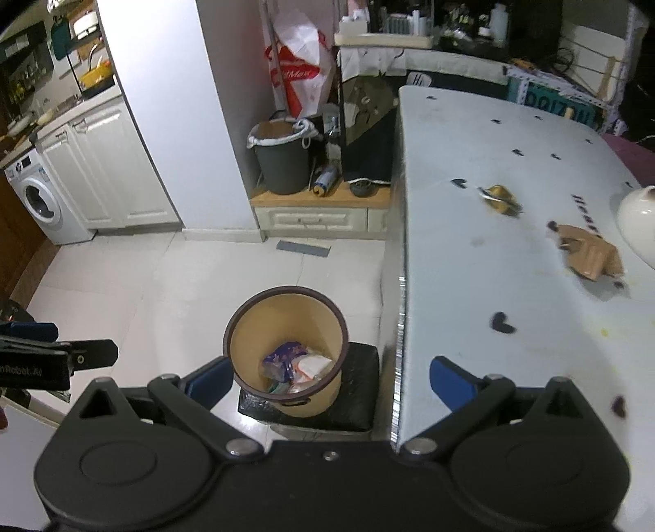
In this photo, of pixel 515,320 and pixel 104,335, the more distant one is pixel 104,335.
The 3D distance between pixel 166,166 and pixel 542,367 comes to 143.2 cm.
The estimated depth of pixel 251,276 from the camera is 132.1 cm.
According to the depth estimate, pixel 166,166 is 112.7 cm from the camera.
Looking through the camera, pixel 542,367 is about 26.2 cm away.
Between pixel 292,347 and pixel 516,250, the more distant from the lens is pixel 292,347.
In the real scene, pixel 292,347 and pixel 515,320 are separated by 57.0 cm, point to point.
